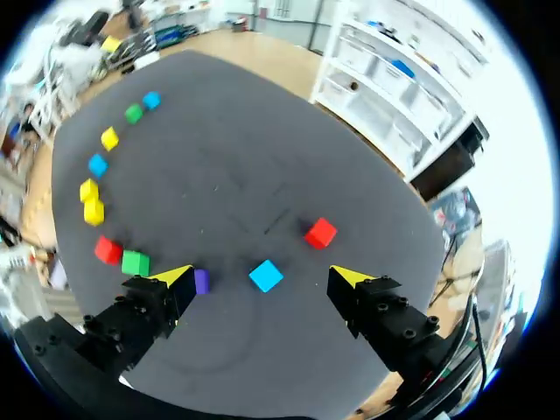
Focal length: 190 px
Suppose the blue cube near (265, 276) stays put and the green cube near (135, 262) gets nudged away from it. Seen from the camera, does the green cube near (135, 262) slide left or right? Left.
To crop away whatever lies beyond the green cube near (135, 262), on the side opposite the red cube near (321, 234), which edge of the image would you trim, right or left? Left.
